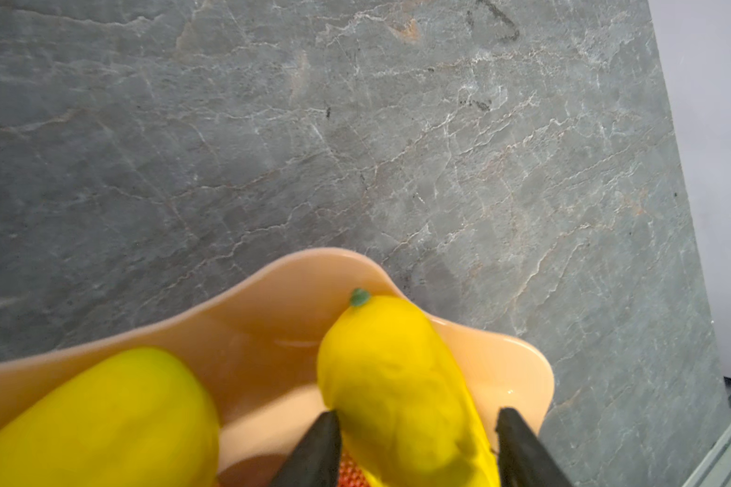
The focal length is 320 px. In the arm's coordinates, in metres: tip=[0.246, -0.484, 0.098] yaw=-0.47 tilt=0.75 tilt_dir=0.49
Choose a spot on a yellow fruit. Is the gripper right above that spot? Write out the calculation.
Yellow fruit: pixel (409, 412)
Going straight down, the gripper lands at: (408, 432)
Error right in the image ≈ -0.003 m
Error up in the image ≈ 0.008 m
Image right, in the arm's axes = (cos(yaw), sin(yaw)) = (cos(-0.47), sin(-0.47)) = (0.892, -0.453)
Image up, in the arm's axes = (-sin(yaw), cos(yaw)) = (0.453, 0.892)
Move = error right × image right + error up × image up = -0.003 × (0.892, -0.453) + 0.008 × (0.453, 0.892) = (0.001, 0.008) m
New position = tip + move = (0.246, -0.484) + (0.001, 0.008) = (0.247, -0.476) m
Distance to move = √(0.001² + 0.008²) = 0.008 m
Lined up (within 0.02 m)? 0.008 < 0.02, so yes
